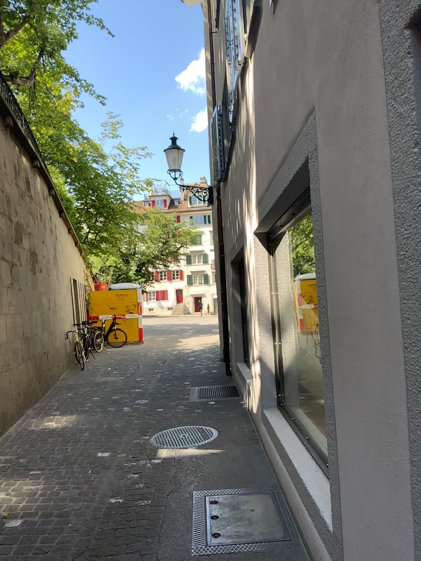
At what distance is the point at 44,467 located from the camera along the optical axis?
4.20 meters

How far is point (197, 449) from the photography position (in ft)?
14.7

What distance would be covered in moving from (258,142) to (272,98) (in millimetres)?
937

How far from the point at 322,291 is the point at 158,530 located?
1.99m

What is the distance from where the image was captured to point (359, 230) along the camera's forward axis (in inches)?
59.6

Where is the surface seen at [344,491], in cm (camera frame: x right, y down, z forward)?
(51, 81, 180)

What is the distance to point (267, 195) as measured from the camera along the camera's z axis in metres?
3.35

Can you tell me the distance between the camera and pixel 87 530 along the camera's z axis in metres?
3.08

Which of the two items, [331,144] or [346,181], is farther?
[331,144]

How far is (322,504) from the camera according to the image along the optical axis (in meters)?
2.15

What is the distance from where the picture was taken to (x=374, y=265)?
1395 mm

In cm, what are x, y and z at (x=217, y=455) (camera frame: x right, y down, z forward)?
(5, 161, 427)

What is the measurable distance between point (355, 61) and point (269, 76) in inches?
68.2

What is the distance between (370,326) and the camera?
1452 mm

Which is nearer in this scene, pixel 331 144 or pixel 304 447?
pixel 331 144

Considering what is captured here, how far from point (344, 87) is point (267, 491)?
112 inches

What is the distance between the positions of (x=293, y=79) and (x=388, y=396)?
1.62m

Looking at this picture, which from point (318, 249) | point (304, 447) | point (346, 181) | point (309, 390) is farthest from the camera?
point (309, 390)

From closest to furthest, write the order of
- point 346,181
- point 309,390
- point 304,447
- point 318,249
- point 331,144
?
1. point 346,181
2. point 331,144
3. point 318,249
4. point 304,447
5. point 309,390

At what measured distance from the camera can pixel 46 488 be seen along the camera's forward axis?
3740mm

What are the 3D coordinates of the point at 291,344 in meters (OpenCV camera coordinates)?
(0.74, 0.60, 4.34)

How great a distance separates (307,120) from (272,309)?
3077 mm

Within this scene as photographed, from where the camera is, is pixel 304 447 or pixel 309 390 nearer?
pixel 304 447
